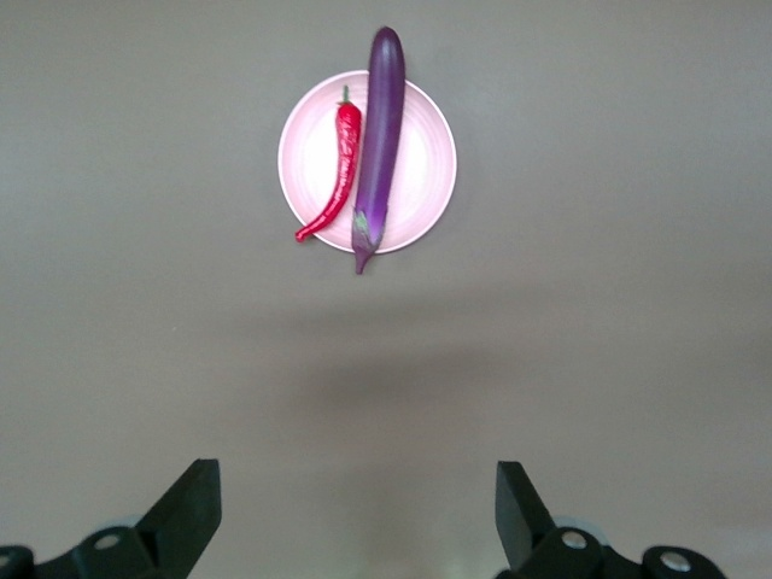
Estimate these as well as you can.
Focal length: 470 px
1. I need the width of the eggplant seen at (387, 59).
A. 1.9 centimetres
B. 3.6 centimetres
B. 3.6 centimetres
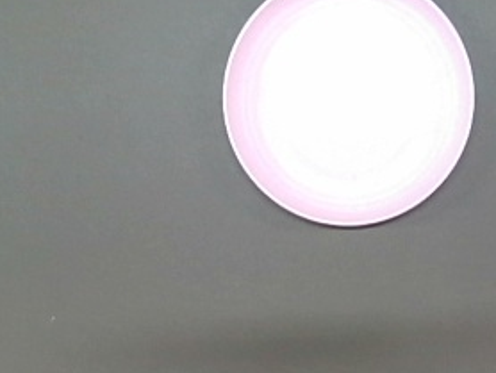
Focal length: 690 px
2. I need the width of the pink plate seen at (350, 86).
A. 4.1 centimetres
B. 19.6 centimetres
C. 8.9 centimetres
B. 19.6 centimetres
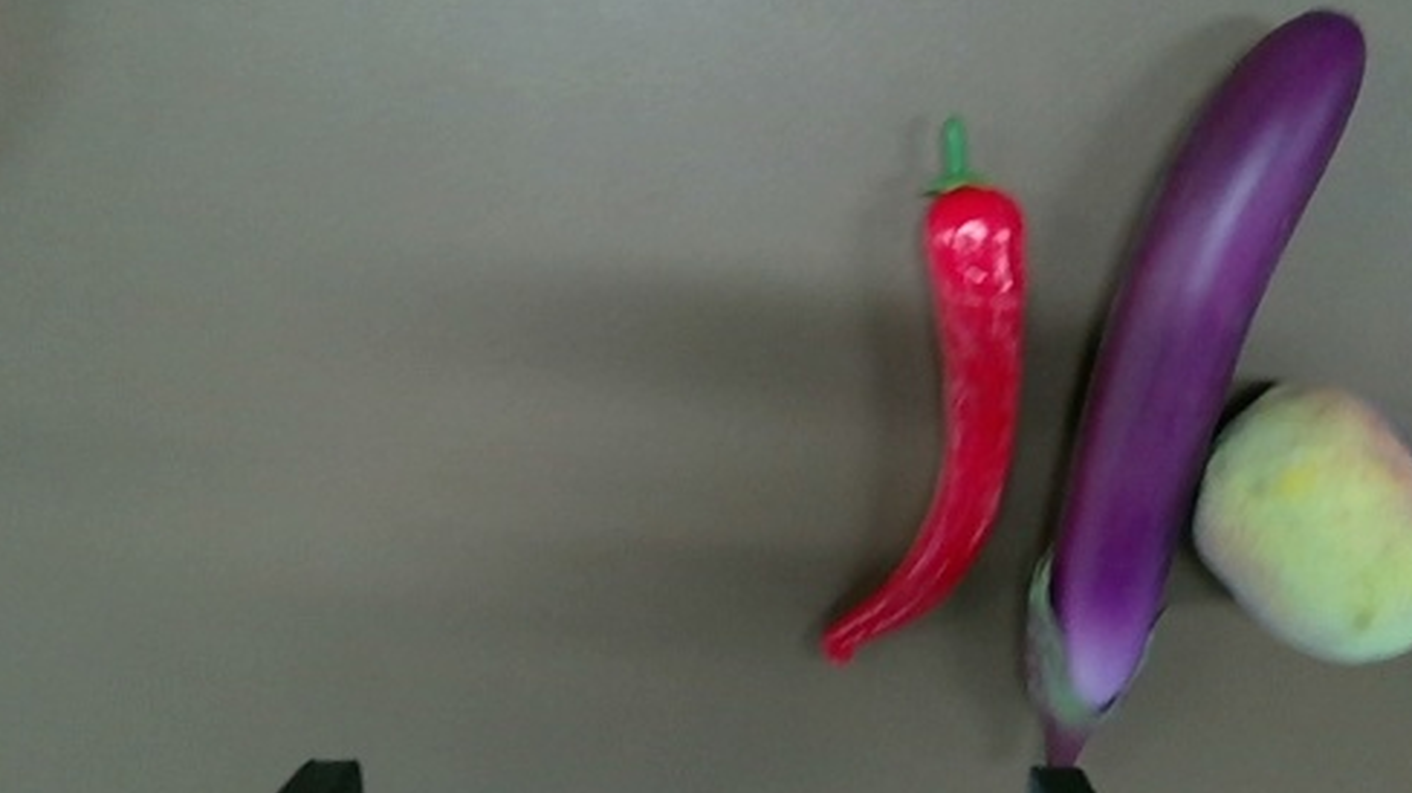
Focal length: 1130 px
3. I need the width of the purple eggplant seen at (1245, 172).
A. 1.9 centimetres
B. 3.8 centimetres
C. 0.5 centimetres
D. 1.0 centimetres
B. 3.8 centimetres
